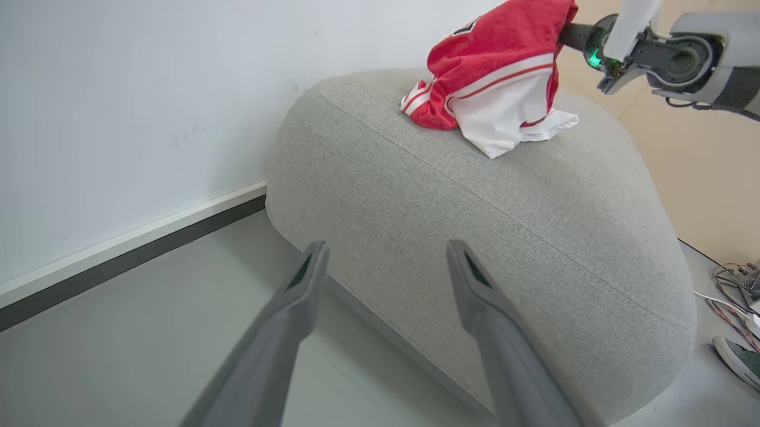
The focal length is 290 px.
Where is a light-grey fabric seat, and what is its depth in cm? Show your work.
Position in the image: (487, 225)
Edge pixels: (324, 80), (676, 376)
Apparent span = √((676 - 324)² + (376 - 80)²) = 460 px
True span ≈ 50.5 cm
Distance = focal length × true span / apparent span = 290 × 50.5 / 460 = 31.8 cm
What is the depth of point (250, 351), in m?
0.065
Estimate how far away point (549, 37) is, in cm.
29.0
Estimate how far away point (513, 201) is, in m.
0.299
